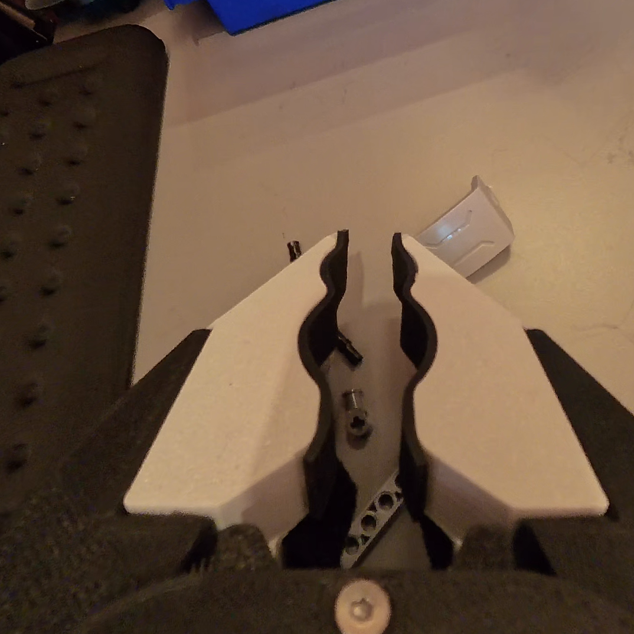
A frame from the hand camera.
Tell me how far into the scene the point at [39, 23] sits, measured from the camera.
Answer:
Approximately 0.363 m.
Tell me how far into the scene the point at [409, 195] sits, measured from the camera.
Answer:
Approximately 0.190 m.
Tell me how far into the scene the point at [496, 524] sits, measured from the camera.
Answer:
Approximately 0.063 m.
Tell me how far into the scene the point at [405, 510] sits, measured from the camera.
Answer:
Approximately 0.154 m.
Tell me how far into the scene the point at [568, 19] sits, measured from the camera.
Answer:
Approximately 0.193 m.
Tell me how far into the scene the point at [74, 204] sits, measured from the camera.
Answer:
Approximately 0.217 m.
Straight-line distance, the point at [91, 359] to the point at [39, 23]?
Answer:
Roughly 0.312 m in a straight line.
